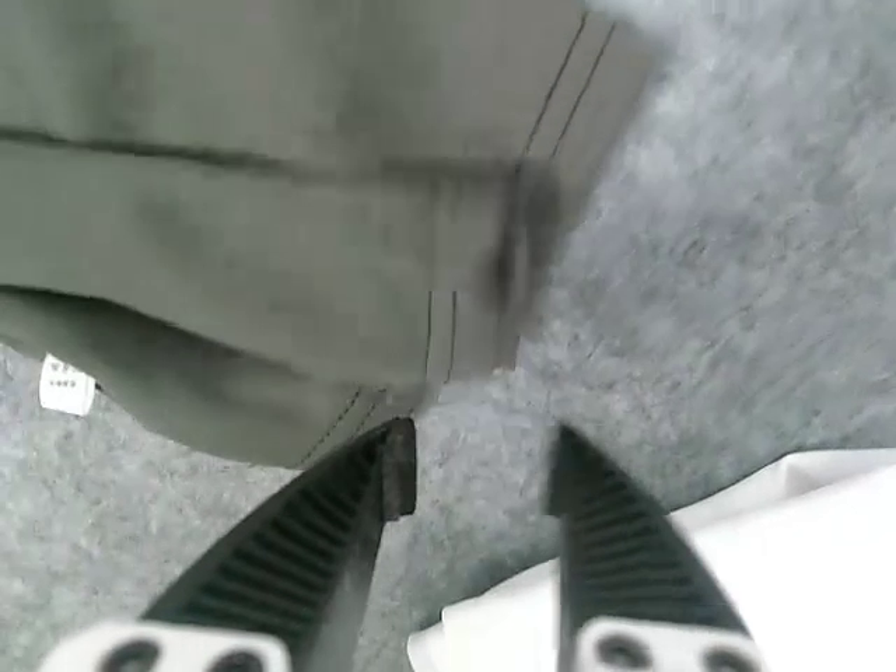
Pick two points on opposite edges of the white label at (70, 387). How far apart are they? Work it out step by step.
True size: about 1.5 cm
Edges: (40, 379), (94, 393)
Size in pixels = sqrt((94 - 40)^2 + (393 - 379)^2) = 56 px
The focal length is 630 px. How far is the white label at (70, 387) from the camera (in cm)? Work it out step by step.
Distance = focal length * true size / size in pixels = 630 * 1.5 / 56 = 16.9 cm
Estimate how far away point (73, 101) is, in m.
0.153
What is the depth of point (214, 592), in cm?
8.1
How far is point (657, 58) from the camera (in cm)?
16.3
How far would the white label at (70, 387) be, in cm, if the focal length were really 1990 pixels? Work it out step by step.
Distance = focal length * true size / size in pixels = 1990 * 1.5 / 56 = 53.3 cm
